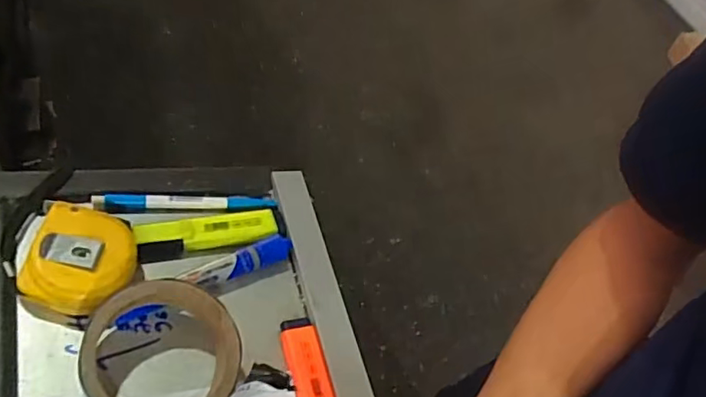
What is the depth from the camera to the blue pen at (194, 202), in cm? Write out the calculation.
Opposite edges: (90, 201), (276, 205)
Real size across the view ≈ 14.6 cm
Apparent size = sqrt((276 - 90)^2 + (205 - 201)^2) = 186 px
Focal length ≈ 560 px
Depth = focal length * real size / apparent size = 560 * 14.6 / 186 = 44.0 cm
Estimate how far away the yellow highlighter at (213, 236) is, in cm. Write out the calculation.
Opposite edges: (135, 243), (278, 223)
Real size across the view ≈ 11.0 cm
Apparent size = sqrt((278 - 135)^2 + (243 - 223)^2) = 144 px
Depth = focal length * real size / apparent size = 560 * 11.0 / 144 = 42.8 cm
